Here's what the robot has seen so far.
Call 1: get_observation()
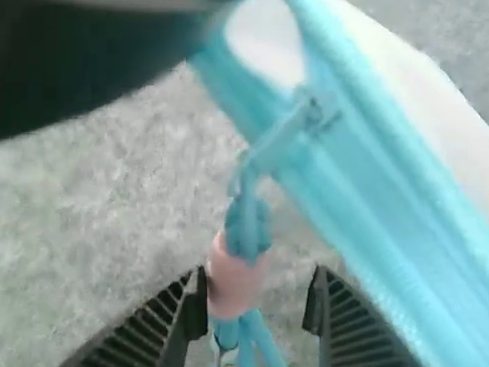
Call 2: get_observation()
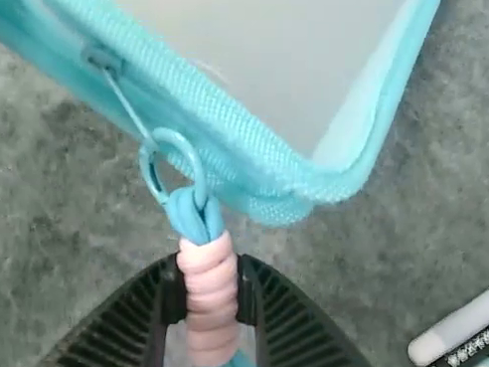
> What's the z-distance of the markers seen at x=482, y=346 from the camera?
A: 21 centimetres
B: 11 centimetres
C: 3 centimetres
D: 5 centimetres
A
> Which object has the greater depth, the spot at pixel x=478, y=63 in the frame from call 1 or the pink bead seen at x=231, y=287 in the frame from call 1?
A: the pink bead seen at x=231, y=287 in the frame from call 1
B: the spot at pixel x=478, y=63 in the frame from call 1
B
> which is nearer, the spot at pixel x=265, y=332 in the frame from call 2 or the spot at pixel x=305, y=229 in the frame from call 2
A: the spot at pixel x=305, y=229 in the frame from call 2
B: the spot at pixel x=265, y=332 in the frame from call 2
B
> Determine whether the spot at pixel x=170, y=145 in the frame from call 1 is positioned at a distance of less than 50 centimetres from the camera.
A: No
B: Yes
B
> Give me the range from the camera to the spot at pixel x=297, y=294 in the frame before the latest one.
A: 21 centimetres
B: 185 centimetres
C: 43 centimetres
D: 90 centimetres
A
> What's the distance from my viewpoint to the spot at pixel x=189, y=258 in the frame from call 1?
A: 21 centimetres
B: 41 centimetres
A
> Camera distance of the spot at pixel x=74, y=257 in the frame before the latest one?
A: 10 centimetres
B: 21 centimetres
B
